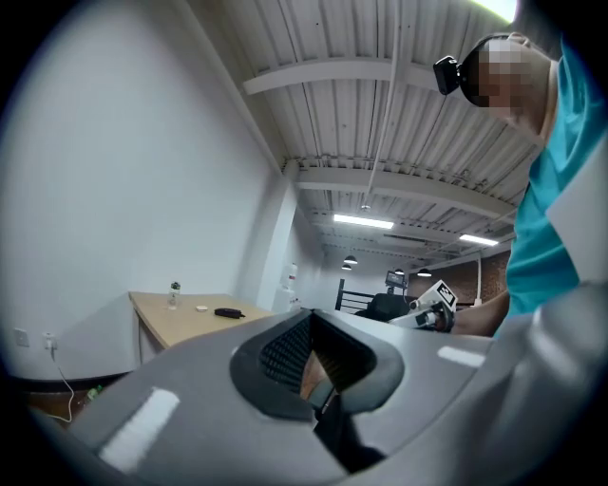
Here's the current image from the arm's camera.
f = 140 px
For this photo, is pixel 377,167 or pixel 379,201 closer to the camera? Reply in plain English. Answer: Pixel 377,167, it seems.
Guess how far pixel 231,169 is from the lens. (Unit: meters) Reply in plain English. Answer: Somewhere near 1.22 meters.
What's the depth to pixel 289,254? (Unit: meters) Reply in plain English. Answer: Pixel 289,254 sits about 3.11 meters away.
